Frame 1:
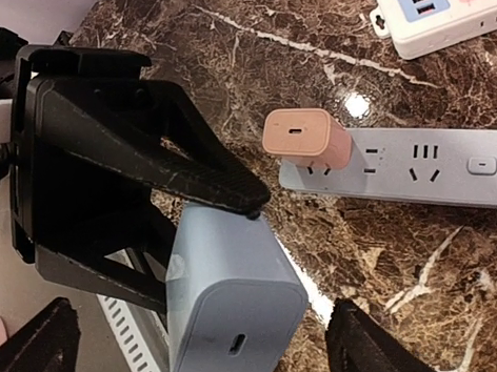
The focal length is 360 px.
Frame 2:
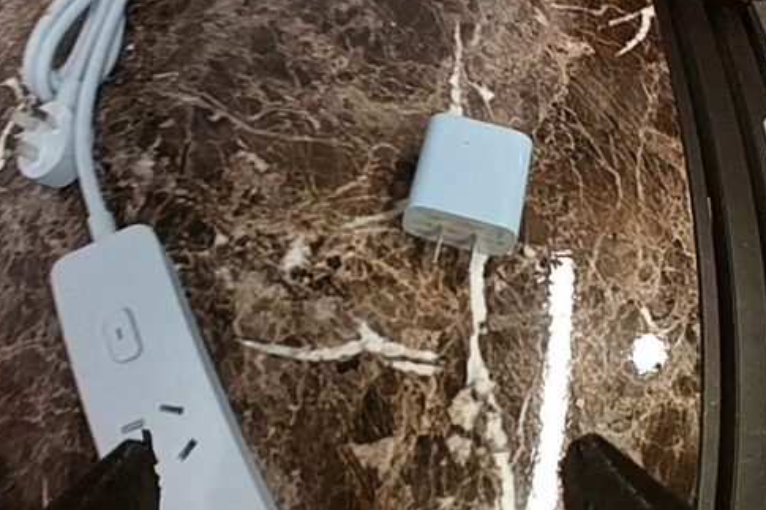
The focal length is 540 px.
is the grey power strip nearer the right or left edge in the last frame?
Left.
